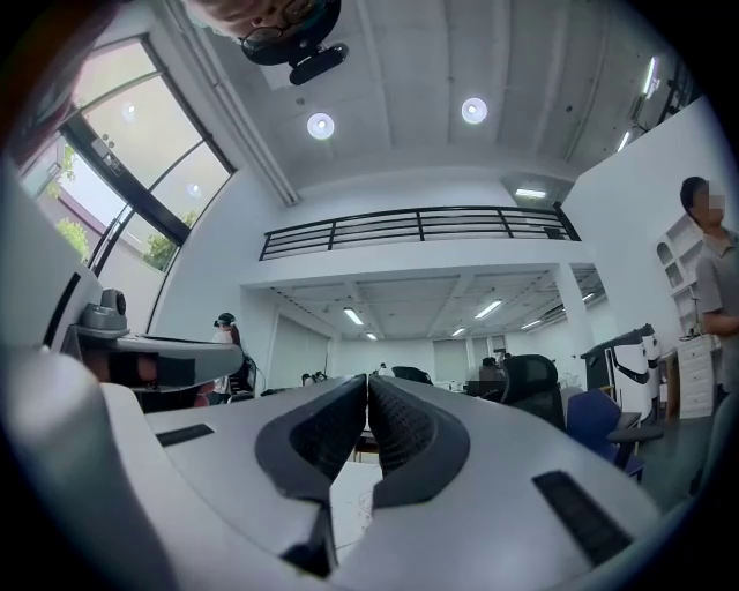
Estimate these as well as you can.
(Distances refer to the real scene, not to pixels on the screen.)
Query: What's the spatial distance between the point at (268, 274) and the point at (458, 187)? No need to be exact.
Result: ~3.95 m.
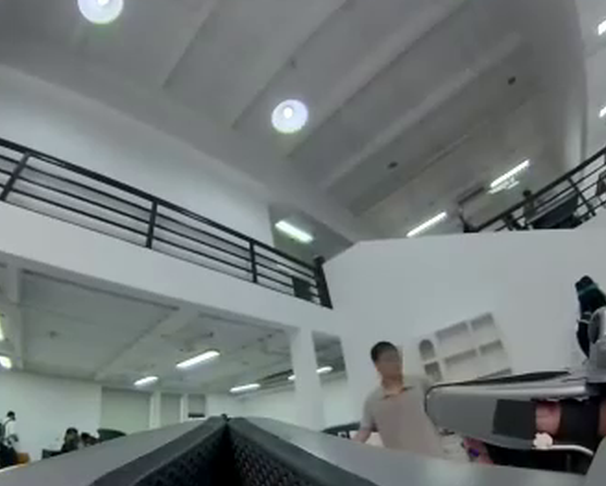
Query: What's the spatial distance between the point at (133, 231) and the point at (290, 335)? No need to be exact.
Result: ~2.35 m.
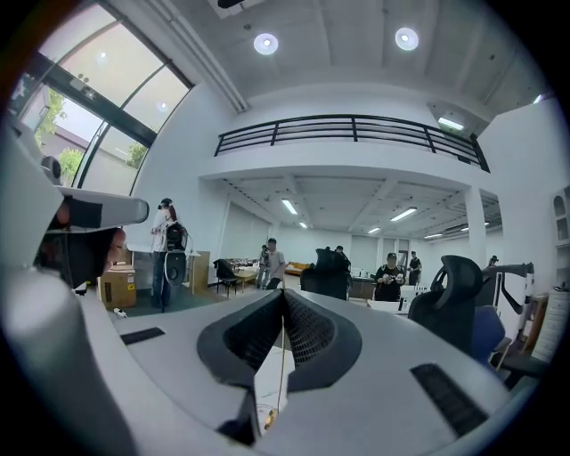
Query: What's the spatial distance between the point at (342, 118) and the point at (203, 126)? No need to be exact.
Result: ~2.95 m.
